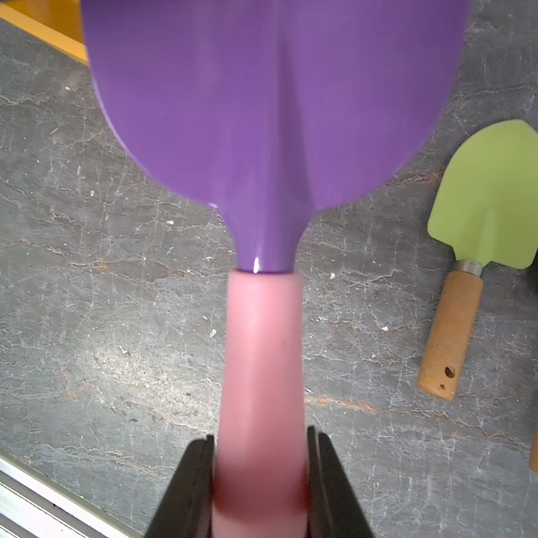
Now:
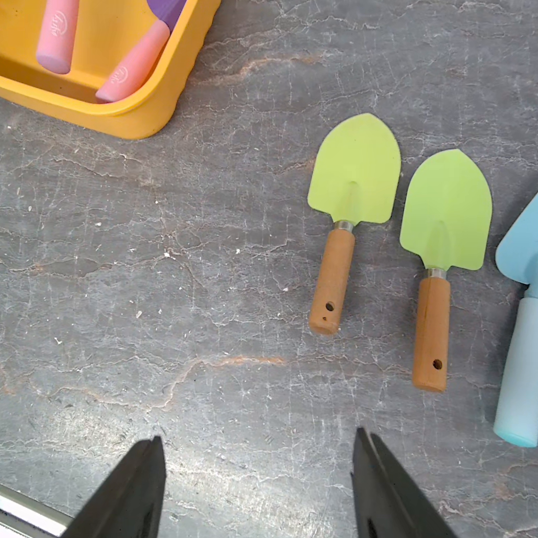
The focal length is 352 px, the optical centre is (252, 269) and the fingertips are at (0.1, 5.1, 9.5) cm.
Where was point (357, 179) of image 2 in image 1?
[494, 207]
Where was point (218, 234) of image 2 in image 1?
[310, 252]
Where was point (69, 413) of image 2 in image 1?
[134, 428]
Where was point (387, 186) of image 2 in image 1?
[533, 224]
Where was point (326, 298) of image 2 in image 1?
[446, 361]
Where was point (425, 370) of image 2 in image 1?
out of view
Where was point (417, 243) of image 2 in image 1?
out of view
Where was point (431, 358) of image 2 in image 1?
out of view
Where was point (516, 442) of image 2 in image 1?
out of view
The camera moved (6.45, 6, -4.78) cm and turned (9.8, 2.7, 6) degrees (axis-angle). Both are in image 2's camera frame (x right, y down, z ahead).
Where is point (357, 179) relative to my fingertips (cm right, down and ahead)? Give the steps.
Match in image 1: (494, 207)
Lens distortion: small
With the camera's turn undone = (494, 207) rotated by (-9.8, -2.7, -6) degrees = (461, 246)
Parallax in x = 461 − 357 = 104 px
Pixels from centre = 461 − 252 = 209 px
Depth = (focal length × move right − pixels from centre × move ahead) ÷ parallax = (352 × 6.45 − 209 × (-4.78)) ÷ 104 = (2270.4 − (-999.02)) ÷ 104 = 3269.42 ÷ 104 = 31.4 cm
Right of the camera ≈ 9.4 cm
Down from the camera ≈ -7.5 cm
From the fingertips = (right, down, depth) − fingertips = (9.4, -7.5, 31.4) − (0.1, 5.1, 9.5) = (9.3, -12.6, 21.9) cm
Is that point where the fingertips would close? no
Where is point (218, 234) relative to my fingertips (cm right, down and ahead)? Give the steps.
Match in image 1: (310, 252)
Lens distortion: small
With the camera's turn undone = (310, 252) rotated by (-9.8, -2.7, -6) degrees = (294, 307)
Parallax in x = 294 − 218 = 76 px
Pixels from centre = 294 − 252 = 42 px
Depth = (focal length × move right − pixels from centre × move ahead) ÷ parallax = (352 × 6.45 − 42 × (-4.78)) ÷ 76 = (2270.4 − (-200.76)) ÷ 76 = 2471.16 ÷ 76 = 32.5 cm
Right of the camera ≈ -3.1 cm
Down from the camera ≈ -3.0 cm
From the fingertips = (right, down, depth) − fingertips = (-3.1, -3.0, 32.5) − (0.1, 5.1, 9.5) = (-3.2, -8.1, 23.0) cm
Is that point where the fingertips would close? no
